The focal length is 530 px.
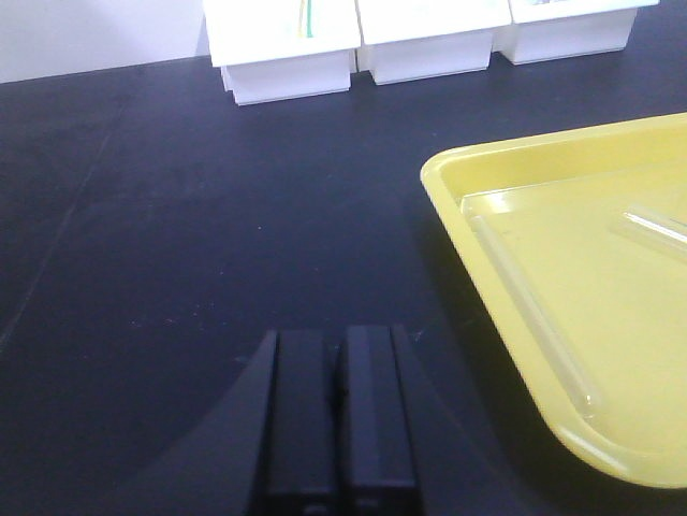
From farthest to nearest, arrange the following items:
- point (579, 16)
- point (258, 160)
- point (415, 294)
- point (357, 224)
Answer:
point (579, 16) → point (258, 160) → point (357, 224) → point (415, 294)

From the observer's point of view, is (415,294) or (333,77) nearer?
(415,294)

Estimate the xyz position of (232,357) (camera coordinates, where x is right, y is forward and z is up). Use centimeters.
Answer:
(-5.6, 29.7, -6.9)

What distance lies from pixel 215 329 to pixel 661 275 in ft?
0.869

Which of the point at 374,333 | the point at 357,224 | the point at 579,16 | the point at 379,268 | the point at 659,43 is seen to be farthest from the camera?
the point at 659,43

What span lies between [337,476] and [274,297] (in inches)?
10.23

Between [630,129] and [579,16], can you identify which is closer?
[630,129]

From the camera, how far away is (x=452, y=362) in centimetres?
27.6

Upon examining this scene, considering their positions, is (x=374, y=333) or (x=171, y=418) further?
(x=171, y=418)

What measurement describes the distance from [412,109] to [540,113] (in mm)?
121

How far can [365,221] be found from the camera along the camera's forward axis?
0.388m

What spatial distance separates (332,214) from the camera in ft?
1.317

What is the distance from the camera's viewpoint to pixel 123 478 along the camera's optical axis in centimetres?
24.5

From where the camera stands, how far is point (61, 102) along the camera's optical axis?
0.658 m

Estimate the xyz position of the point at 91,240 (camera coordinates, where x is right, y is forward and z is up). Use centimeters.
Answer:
(-18.4, 40.6, -0.4)

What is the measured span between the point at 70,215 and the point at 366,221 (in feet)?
0.811

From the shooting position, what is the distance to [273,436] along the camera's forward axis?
84mm

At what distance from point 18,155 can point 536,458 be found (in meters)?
0.545

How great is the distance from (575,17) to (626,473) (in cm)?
50.5

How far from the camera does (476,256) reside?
0.296 m

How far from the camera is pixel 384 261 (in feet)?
1.144

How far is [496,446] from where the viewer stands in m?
0.237

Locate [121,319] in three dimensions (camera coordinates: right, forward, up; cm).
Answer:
(-13.2, 33.1, -5.3)
